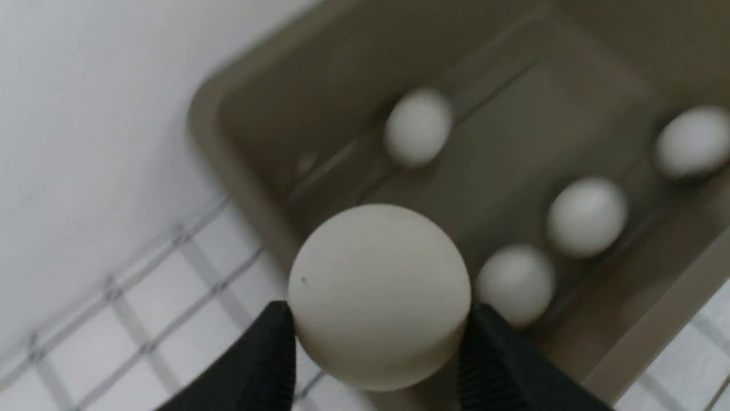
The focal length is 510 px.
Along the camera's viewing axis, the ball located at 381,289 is 10.6 centimetres out.
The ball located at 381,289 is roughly 3.8 centimetres across.
